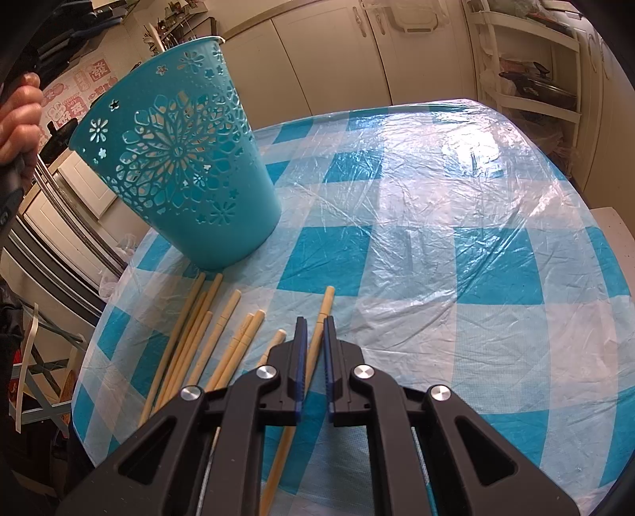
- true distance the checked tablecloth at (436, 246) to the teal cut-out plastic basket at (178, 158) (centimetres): 16
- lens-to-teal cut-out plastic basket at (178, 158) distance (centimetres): 11
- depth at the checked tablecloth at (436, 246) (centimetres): 14
